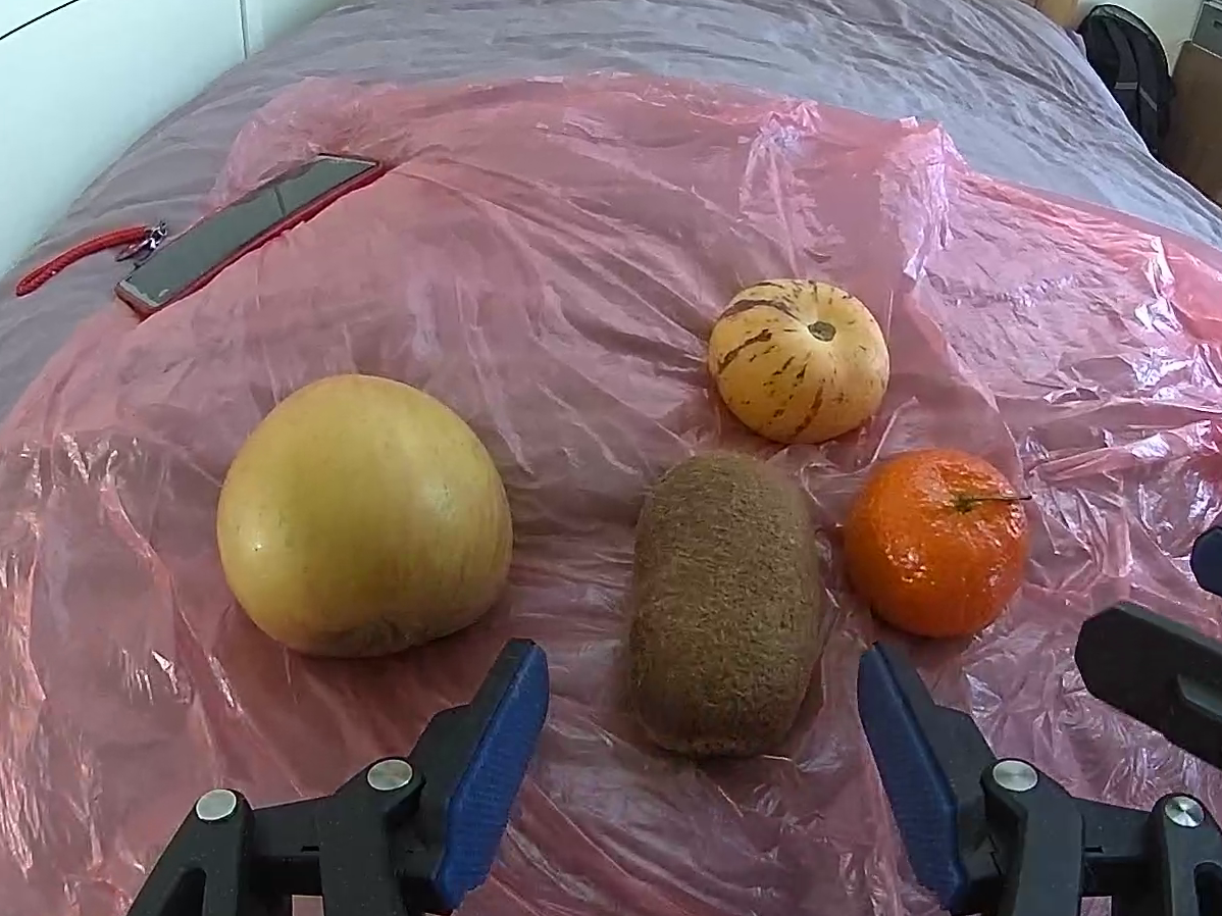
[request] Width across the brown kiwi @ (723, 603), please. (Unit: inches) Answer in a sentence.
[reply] The true width of the brown kiwi @ (723, 603) is 1.6 inches.
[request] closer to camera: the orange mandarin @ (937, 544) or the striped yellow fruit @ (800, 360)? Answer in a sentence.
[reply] Of the striped yellow fruit @ (800, 360) and the orange mandarin @ (937, 544), the one nearer the lens is the orange mandarin.
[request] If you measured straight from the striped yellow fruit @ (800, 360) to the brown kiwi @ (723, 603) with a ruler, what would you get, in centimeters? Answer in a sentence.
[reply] The estimated distance from the brown kiwi @ (723, 603) to the striped yellow fruit @ (800, 360) is 7.6 centimeters.
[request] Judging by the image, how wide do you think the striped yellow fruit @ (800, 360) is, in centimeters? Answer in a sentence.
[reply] The width across the striped yellow fruit @ (800, 360) works out to 5.4 centimeters.
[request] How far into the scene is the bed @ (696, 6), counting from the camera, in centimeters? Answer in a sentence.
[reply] The distance between the lens and the bed @ (696, 6) is 66.7 centimeters.
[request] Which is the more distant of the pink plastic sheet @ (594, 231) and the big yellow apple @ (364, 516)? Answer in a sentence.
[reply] Of the pair the pink plastic sheet @ (594, 231) and the big yellow apple @ (364, 516), the one farther out is the pink plastic sheet.
